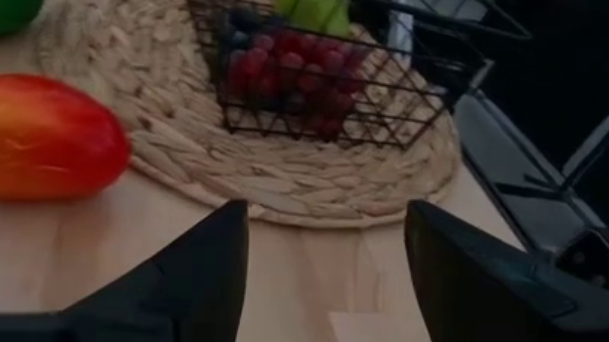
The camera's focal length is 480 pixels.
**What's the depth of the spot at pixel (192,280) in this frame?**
Around 6.9 cm

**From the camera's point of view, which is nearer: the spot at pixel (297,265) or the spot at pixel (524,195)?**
The spot at pixel (297,265)

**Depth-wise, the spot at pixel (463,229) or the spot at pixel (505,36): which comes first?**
The spot at pixel (463,229)

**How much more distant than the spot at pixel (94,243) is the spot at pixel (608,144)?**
Around 213.7 cm

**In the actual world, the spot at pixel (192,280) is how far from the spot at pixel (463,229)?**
Around 5.0 cm

